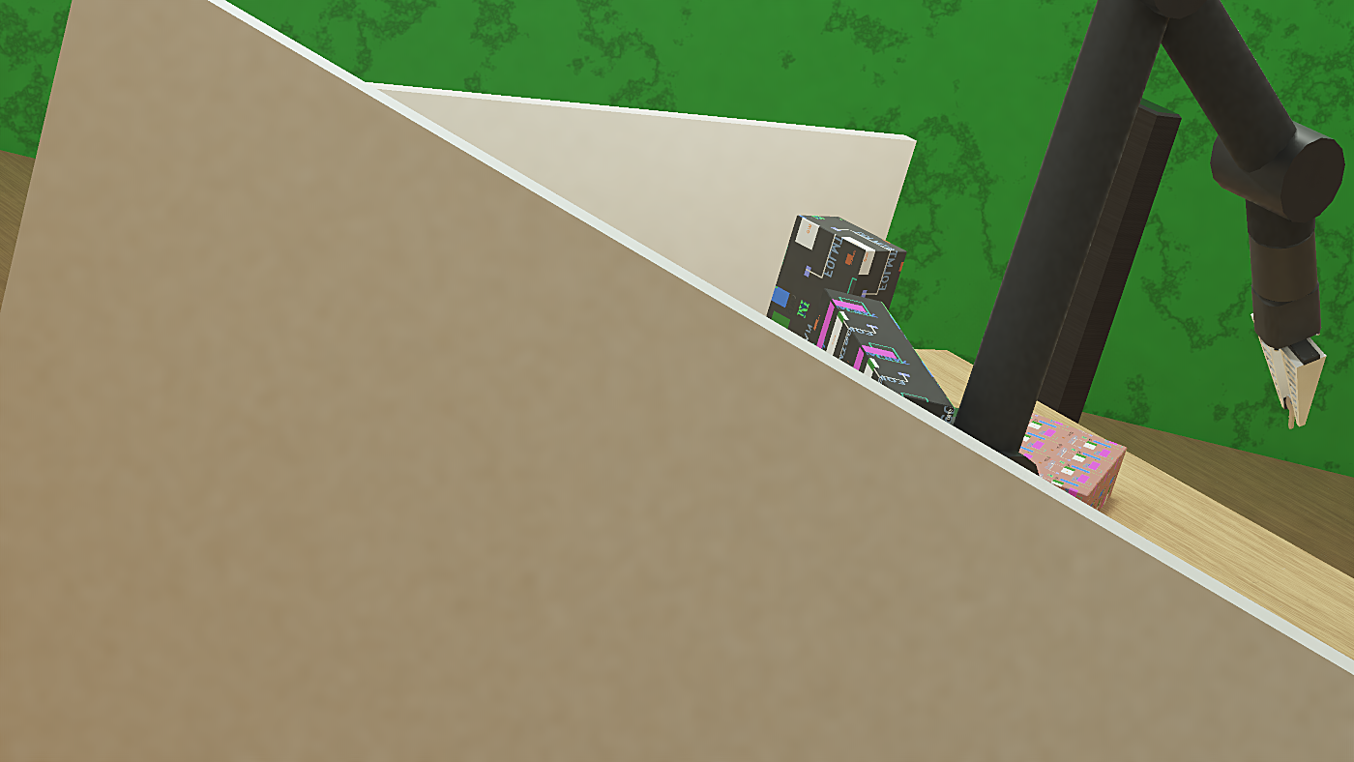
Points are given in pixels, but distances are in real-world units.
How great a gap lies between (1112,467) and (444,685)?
3.377 ft

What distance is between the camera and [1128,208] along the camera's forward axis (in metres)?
4.21

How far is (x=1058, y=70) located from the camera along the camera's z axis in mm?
5935

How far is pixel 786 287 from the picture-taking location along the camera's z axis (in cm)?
315.2

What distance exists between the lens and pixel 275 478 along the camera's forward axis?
2374 mm

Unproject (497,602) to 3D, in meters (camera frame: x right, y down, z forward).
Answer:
(-0.127, 0.158, 2.175)

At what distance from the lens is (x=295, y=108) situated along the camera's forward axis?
2.36m

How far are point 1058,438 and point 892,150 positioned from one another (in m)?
0.58

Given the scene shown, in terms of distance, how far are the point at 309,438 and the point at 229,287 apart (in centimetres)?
16.0

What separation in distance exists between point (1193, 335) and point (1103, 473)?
3.21 meters

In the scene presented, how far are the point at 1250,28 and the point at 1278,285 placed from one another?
10.894 feet

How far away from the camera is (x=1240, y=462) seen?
6.14 meters

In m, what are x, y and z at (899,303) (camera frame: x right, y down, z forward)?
(0.441, -0.154, 6.051)

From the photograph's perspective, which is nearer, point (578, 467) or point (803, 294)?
point (578, 467)

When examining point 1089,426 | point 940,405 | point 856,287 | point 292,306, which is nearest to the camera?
point 292,306

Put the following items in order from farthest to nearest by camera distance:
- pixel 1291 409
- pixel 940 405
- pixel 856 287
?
pixel 856 287
pixel 1291 409
pixel 940 405

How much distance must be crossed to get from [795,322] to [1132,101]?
2.264 ft

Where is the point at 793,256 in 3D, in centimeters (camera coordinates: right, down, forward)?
(12.0, -12.8, 314.5)

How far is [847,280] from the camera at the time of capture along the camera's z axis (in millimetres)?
3095

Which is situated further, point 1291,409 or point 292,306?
point 1291,409

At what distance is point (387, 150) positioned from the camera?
2.27 m

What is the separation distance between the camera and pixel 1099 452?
3.06 meters

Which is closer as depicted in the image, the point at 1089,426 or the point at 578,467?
the point at 578,467
